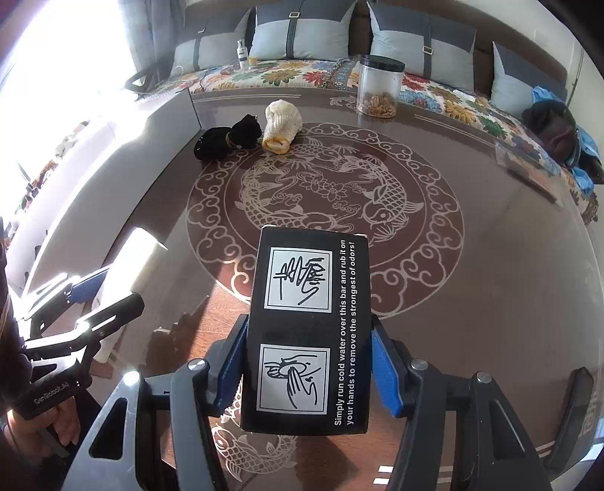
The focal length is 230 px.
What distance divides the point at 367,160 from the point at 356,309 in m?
0.270

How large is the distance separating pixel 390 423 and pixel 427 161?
1.153ft

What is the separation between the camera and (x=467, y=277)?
0.212m

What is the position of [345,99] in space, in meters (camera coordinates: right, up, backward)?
(0.087, 0.353, -0.422)

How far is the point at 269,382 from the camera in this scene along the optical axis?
8.7cm

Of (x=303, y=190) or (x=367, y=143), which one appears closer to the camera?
(x=303, y=190)

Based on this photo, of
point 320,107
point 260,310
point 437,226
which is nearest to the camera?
point 260,310

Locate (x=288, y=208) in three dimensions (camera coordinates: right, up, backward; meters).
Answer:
(-0.020, 0.058, -0.264)

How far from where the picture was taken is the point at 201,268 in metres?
0.231

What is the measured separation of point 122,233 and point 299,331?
325 mm

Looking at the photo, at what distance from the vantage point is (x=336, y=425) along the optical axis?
0.081 metres

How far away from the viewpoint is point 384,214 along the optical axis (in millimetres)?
255

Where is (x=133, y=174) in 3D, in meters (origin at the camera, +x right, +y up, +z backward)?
(-0.260, 0.127, -0.262)

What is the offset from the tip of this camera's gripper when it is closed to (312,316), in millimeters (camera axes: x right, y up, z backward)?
(2, 12, 31)

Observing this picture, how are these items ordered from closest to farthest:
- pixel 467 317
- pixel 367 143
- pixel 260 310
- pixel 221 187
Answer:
pixel 260 310
pixel 467 317
pixel 221 187
pixel 367 143

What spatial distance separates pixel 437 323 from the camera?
0.192 m

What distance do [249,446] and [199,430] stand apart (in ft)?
0.506

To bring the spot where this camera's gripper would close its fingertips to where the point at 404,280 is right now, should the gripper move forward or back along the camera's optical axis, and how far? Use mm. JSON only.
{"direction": "forward", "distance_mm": 86}

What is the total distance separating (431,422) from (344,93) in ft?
1.952

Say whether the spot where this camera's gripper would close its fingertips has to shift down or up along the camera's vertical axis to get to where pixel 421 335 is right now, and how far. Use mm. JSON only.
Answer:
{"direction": "down", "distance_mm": 34}

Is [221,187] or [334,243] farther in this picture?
[221,187]

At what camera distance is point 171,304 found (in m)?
0.212

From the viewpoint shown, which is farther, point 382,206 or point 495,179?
point 495,179

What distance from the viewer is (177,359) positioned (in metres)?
0.184

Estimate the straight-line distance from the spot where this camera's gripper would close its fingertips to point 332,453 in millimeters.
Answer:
127

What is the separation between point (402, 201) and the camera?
0.867ft

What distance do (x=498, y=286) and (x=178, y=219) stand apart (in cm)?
40.5
